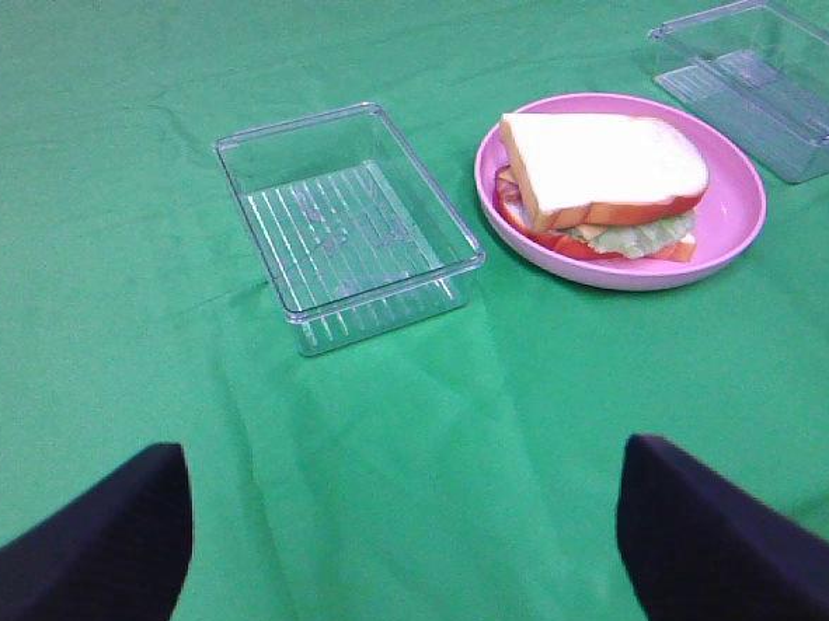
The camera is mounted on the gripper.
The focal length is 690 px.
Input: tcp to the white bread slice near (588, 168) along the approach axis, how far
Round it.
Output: approximately 0.38 meters
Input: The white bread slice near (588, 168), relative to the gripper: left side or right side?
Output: right
